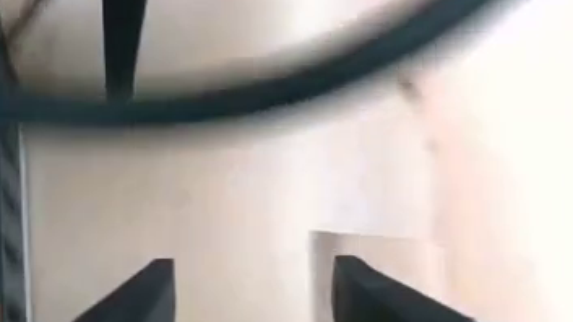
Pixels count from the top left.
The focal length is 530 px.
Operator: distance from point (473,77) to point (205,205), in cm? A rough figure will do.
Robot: About 11 cm, straight-line.
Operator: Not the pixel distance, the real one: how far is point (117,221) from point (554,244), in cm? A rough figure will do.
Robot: Approximately 14 cm.
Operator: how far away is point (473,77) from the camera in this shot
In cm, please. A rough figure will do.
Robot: 21 cm from the camera.
